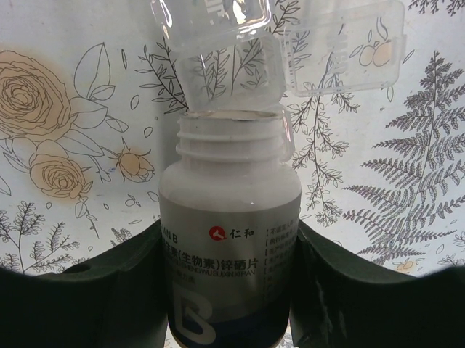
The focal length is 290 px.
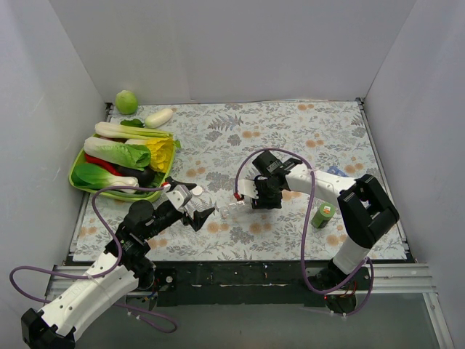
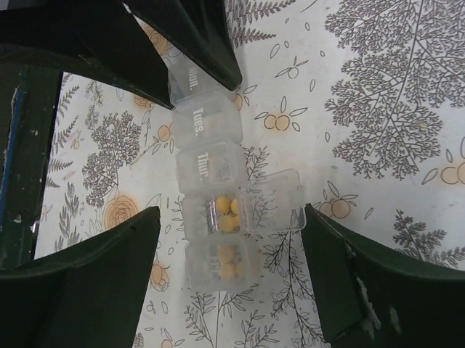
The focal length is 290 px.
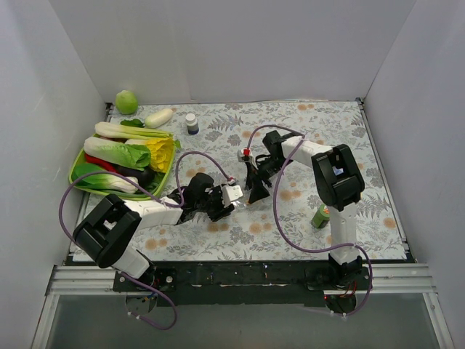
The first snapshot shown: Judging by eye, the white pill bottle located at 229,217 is 8.3 cm from the camera.
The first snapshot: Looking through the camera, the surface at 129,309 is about 7.4 cm away.
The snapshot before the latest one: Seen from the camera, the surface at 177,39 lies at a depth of 13.1 cm.
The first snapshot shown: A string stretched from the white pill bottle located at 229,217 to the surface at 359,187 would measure 12.3 cm.
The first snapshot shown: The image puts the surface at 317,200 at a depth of 17.8 cm.
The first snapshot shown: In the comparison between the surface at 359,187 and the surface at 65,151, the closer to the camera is the surface at 65,151.
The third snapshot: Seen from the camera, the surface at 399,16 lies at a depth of 15.0 cm.
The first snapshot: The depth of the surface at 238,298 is 9.1 cm.
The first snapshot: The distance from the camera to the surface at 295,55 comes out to 12.8 cm.
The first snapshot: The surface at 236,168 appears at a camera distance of 8.6 cm.
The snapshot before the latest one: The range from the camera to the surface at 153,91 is 17.5 cm.
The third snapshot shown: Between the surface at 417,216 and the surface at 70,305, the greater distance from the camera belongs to the surface at 417,216.
